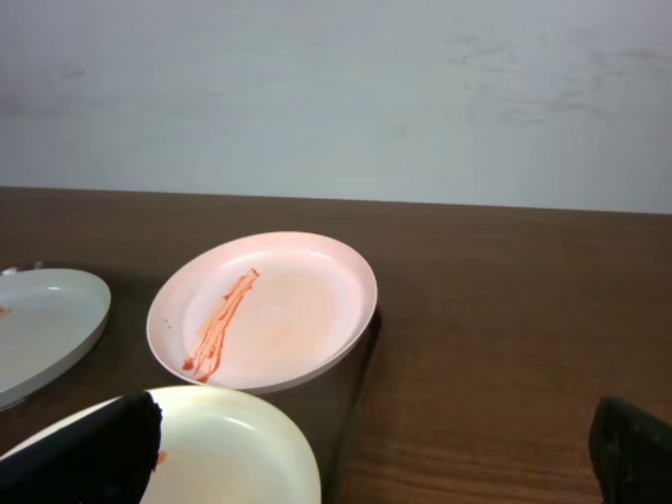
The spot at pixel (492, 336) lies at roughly 36.8 centimeters from the camera.
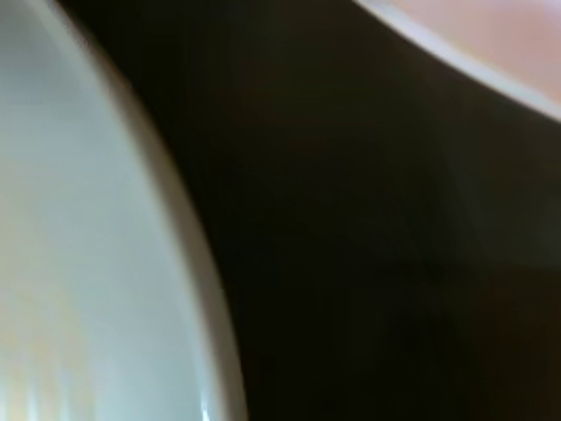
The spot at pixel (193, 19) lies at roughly 10.1 centimeters from the camera.
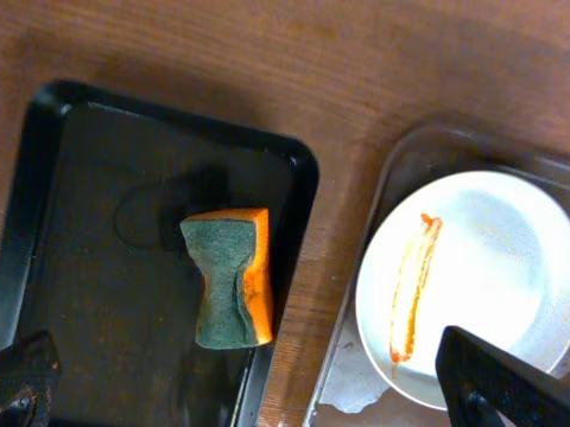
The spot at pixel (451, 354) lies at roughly 9.3 centimeters from the camera.
